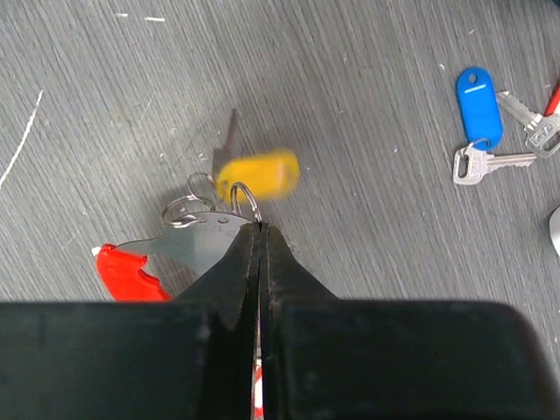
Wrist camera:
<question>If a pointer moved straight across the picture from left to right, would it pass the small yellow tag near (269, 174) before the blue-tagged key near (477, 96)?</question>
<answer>Yes</answer>
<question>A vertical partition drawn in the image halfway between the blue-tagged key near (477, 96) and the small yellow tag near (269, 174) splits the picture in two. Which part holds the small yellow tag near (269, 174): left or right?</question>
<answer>Left</answer>
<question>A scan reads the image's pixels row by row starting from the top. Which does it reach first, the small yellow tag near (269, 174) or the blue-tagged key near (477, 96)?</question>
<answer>The blue-tagged key</answer>
